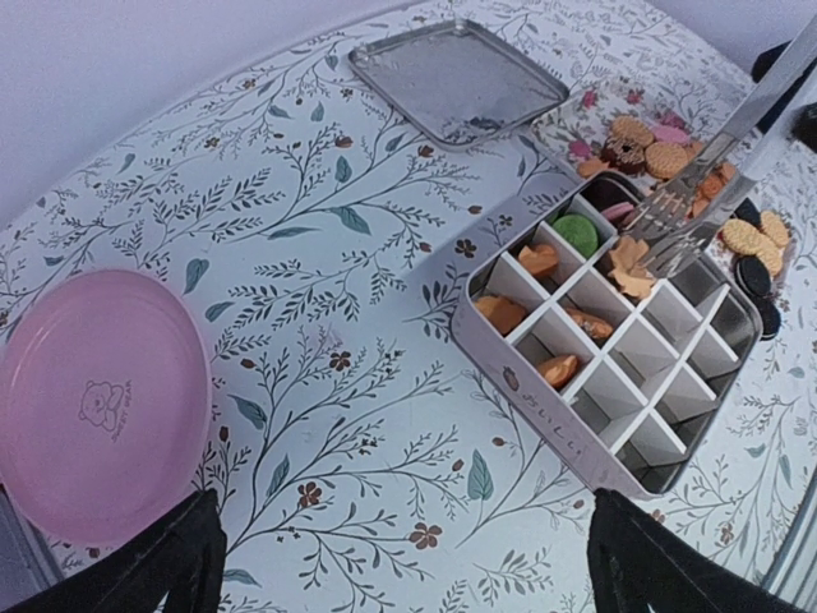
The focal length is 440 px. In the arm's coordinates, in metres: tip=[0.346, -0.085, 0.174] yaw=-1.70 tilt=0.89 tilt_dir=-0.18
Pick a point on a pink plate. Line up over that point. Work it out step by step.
Pink plate: pixel (106, 369)
Going straight down, the gripper lands at: (388, 504)
Gap right in the image ~ -0.209 m
Gap up in the image ~ 0.075 m
Image right, in the arm's axes = (cos(yaw), sin(yaw)) = (cos(-1.70), sin(-1.70)) = (-0.129, -0.992)
Image up, in the arm's axes = (-sin(yaw), cos(yaw)) = (0.992, -0.129)
Move = gap right * image right + gap up * image up = -0.209 * (-0.129, -0.992) + 0.075 * (0.992, -0.129) = (0.101, 0.198) m
Goal = tip + move = (0.346, -0.085) + (0.101, 0.198) = (0.447, 0.113) m
Distance to move = sqrt(0.101**2 + 0.198**2) = 0.222 m
Lined up already (within 0.02 m)? 0.222 >= 0.02, so no
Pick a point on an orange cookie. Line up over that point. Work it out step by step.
Orange cookie: pixel (626, 127)
Going straight down, the gripper lands at: (388, 504)
Gap right in the image ~ 0.242 m
Gap up in the image ~ 0.341 m
Image right, in the arm's axes = (cos(yaw), sin(yaw)) = (cos(-1.70), sin(-1.70)) = (-0.129, -0.992)
Image up, in the arm's axes = (-sin(yaw), cos(yaw)) = (0.992, -0.129)
Move = gap right * image right + gap up * image up = 0.242 * (-0.129, -0.992) + 0.341 * (0.992, -0.129) = (0.307, -0.284) m
Goal = tip + move = (0.346, -0.085) + (0.307, -0.284) = (0.653, -0.369) m
Distance to move = sqrt(0.307**2 + (-0.284)**2) = 0.418 m
Lined up already (within 0.02 m)? 0.418 >= 0.02, so no
